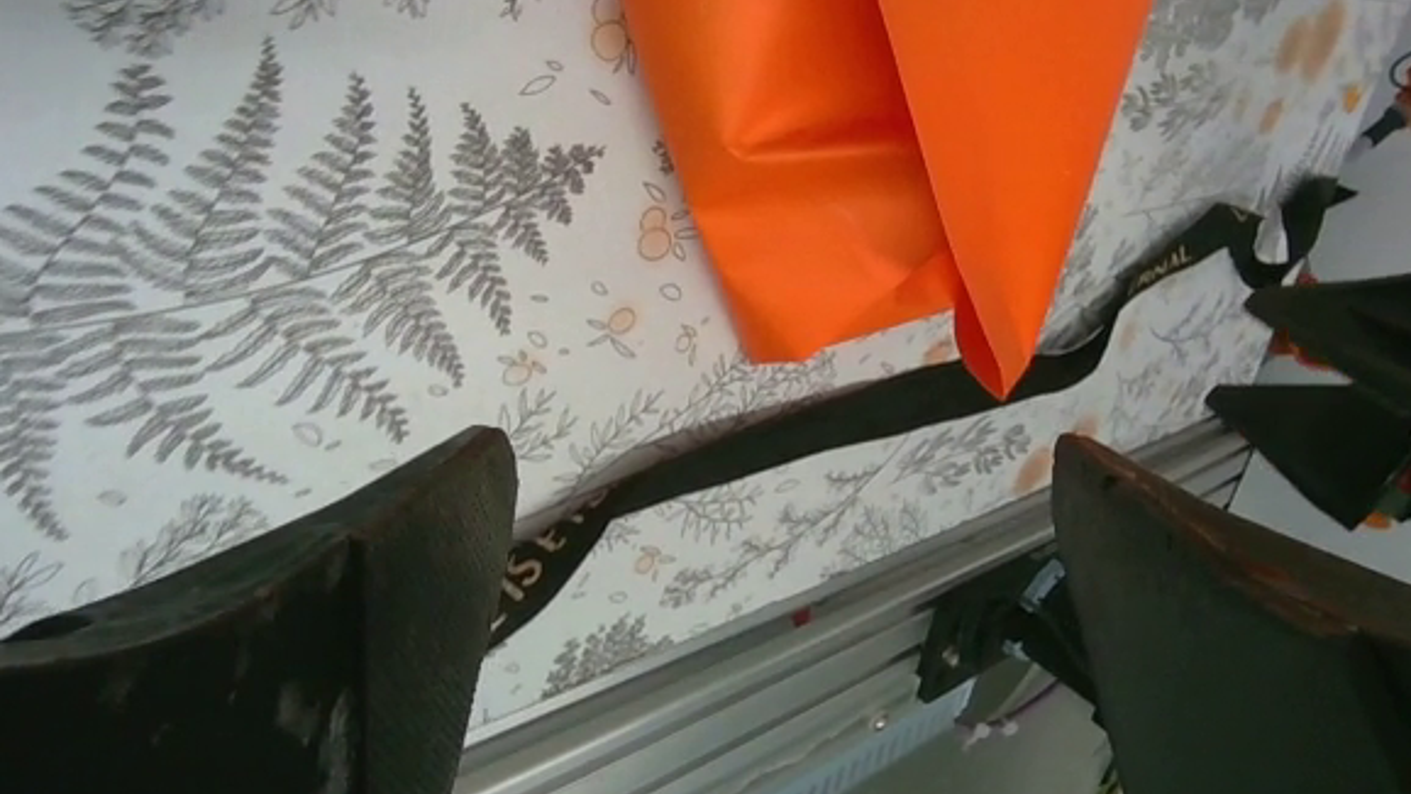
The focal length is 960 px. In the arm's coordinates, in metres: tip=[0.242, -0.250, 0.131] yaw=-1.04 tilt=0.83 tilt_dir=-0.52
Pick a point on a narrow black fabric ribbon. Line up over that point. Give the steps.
Narrow black fabric ribbon: pixel (936, 394)
Spot straight below the gripper: (437, 236)
Gap right in the picture ≈ 0.194 m
Gap up in the picture ≈ -0.126 m
Picture right, in the arm's axes = (cos(yaw), sin(yaw)) = (cos(-1.04), sin(-1.04)) = (0.506, -0.862)
Picture up, in the arm's axes = (-sin(yaw), cos(yaw)) = (0.862, 0.506)
Move = gap right × picture right + gap up × picture up = 0.194 × (0.506, -0.862) + (-0.126) × (0.862, 0.506) = (-0.010, -0.231) m
Goal = tip + move = (0.242, -0.250) + (-0.010, -0.231) = (0.232, -0.481) m
Length of the move = √((-0.010)² + (-0.231)²) = 0.231 m
Lined up to begin with (within 0.02 m)? 0.231 ≥ 0.02, so no
